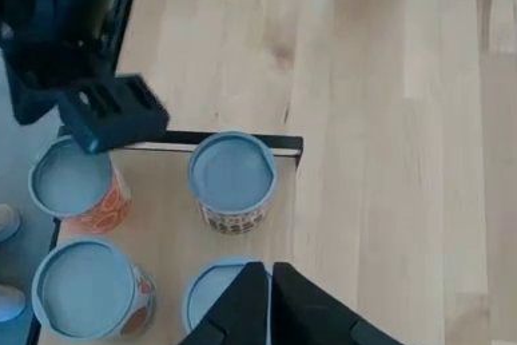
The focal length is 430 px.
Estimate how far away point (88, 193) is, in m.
0.319
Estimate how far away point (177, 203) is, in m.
0.368
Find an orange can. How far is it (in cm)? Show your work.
Position in the image: (76, 182)
Edge pixels: (38, 159), (126, 214)
Span in pixels = √((126 − 38)² + (214 − 159)²) = 104 px
True span ≈ 8.0 cm
Distance = focal length × true span / span in pixels = 430 × 8.0 / 104 = 33.1 cm
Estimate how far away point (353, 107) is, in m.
0.549
